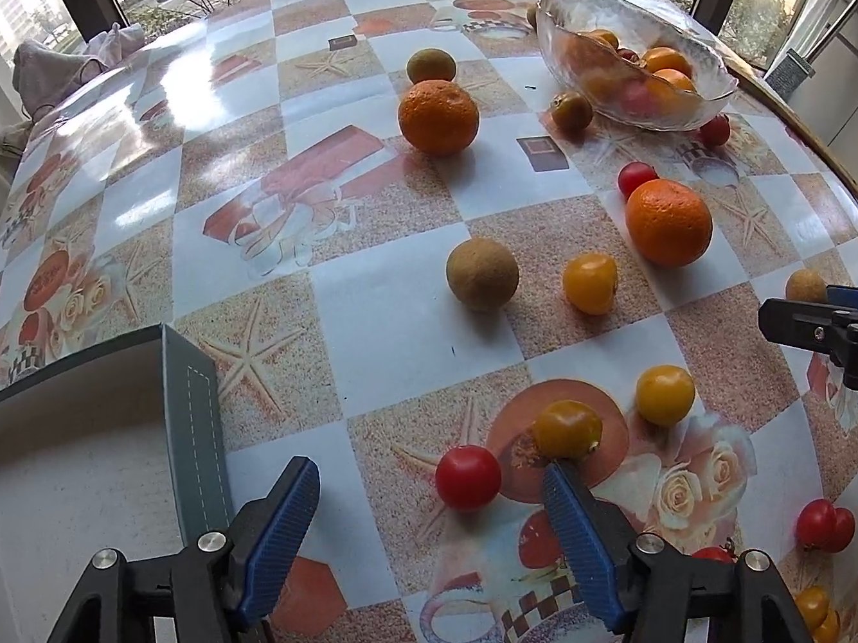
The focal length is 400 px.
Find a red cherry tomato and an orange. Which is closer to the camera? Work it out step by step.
Red cherry tomato: pixel (469, 475), depth ≈ 11.0 cm
Orange: pixel (437, 113), depth ≈ 14.3 cm
Comparison: 11.0 < 14.3
Closer: red cherry tomato
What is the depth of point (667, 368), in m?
0.118
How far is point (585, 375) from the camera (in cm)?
13.5
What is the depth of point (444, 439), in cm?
13.0
